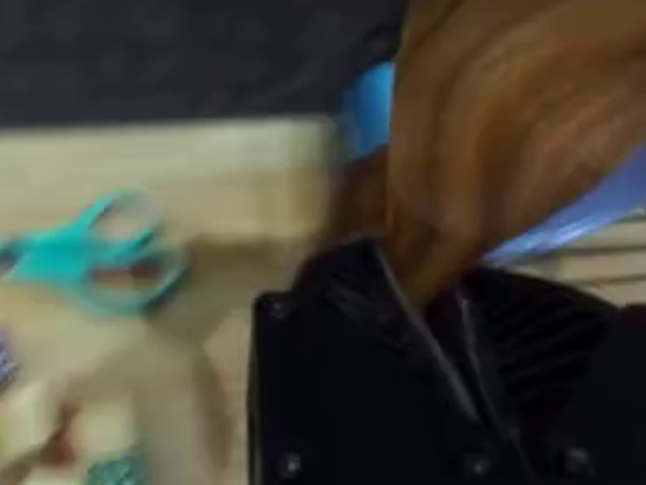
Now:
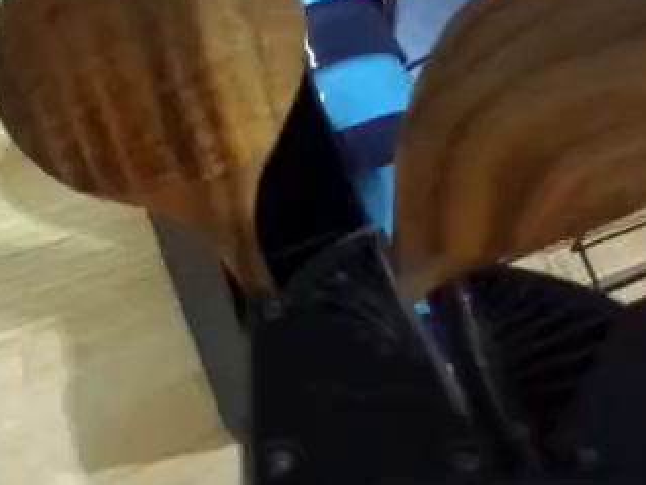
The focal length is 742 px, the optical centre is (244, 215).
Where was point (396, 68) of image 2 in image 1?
hidden
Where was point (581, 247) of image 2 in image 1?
hidden
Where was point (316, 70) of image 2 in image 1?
hidden
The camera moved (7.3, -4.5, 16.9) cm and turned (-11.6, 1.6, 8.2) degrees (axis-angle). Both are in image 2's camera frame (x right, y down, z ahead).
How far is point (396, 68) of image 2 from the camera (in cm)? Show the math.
Same point in image 1: hidden, so can't triangulate
Depth by eye ~ 32.0 cm
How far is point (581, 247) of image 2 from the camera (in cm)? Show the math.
Same point in image 1: hidden, so can't triangulate
Depth by eye ~ 44.3 cm
